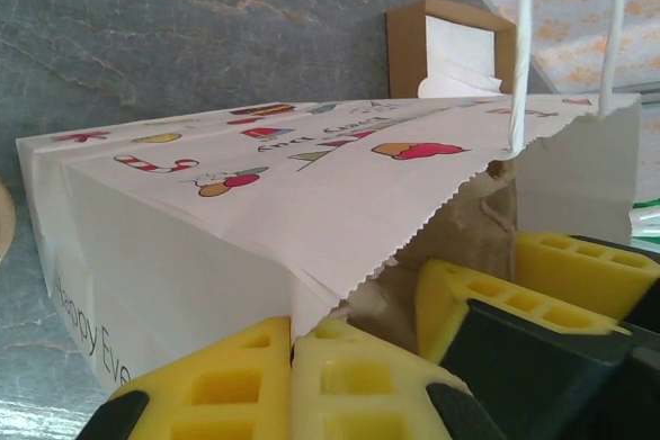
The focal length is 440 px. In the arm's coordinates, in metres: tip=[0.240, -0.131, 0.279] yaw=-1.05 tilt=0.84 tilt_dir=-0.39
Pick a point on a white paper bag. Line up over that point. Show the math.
White paper bag: pixel (221, 238)
Where the gripper would land: (43, 231)
Error right in the picture ≈ -0.007 m, ignoring height (the point only appears right of the landing spot because of the viewpoint)
Error up in the picture ≈ 0.019 m
Picture right, in the arm's axes = (cos(yaw), sin(yaw)) = (cos(-1.05), sin(-1.05)) = (0.498, -0.867)
Picture up, in the arm's axes = (-sin(yaw), cos(yaw)) = (0.867, 0.498)
Move = error right × picture right + error up × picture up = -0.007 × (0.498, -0.867) + 0.019 × (0.867, 0.498) = (0.013, 0.016) m
Target = tip + move = (0.240, -0.131) + (0.013, 0.016) = (0.253, -0.115) m
Distance to move = √(0.013² + 0.016²) = 0.021 m
Lined up already (within 0.02 m)? 0.021 ≥ 0.02, so no
